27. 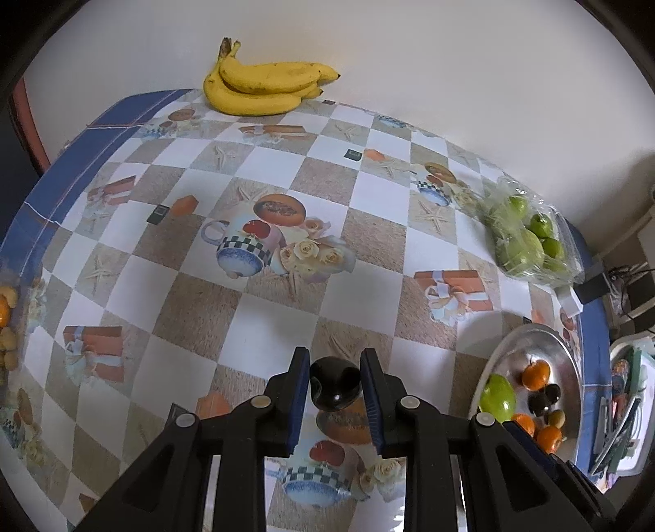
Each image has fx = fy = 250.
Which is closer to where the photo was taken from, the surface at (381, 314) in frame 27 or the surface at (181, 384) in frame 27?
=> surface at (181, 384) in frame 27
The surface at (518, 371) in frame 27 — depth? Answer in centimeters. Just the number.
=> 21.2
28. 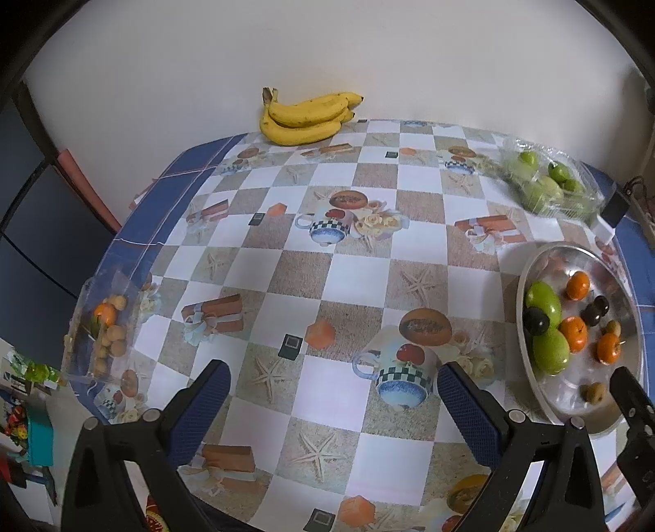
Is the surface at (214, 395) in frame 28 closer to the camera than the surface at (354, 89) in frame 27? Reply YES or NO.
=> YES
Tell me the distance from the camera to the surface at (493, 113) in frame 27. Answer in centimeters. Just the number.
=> 28.9
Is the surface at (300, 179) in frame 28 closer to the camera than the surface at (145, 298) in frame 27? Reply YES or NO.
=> NO
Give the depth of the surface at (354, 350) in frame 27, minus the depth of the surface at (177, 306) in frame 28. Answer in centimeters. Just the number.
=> -10.0
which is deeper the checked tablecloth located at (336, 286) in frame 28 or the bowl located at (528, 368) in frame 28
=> checked tablecloth
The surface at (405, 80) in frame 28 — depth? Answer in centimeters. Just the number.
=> 36.0
